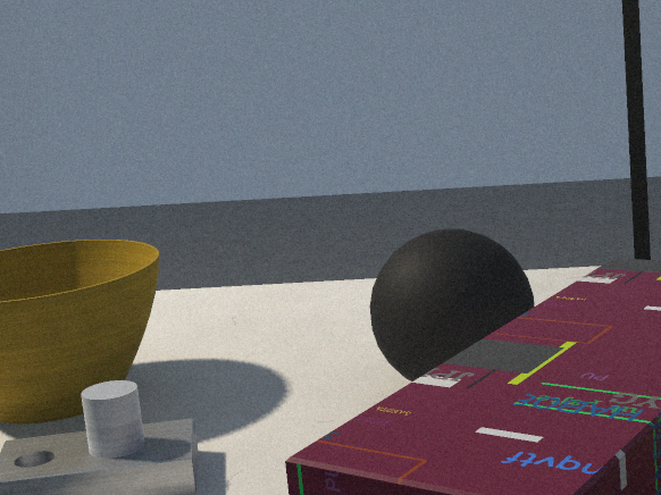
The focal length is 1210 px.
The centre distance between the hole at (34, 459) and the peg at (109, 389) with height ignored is 3.0 centimeters.
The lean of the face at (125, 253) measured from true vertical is 9°.
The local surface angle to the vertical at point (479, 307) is 14°.
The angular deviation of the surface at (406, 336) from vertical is 0°.
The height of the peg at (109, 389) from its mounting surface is 2.2 centimeters.
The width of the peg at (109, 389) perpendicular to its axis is 2.0 centimeters.
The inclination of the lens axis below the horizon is 13°.
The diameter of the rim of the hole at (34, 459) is 1.5 centimeters.
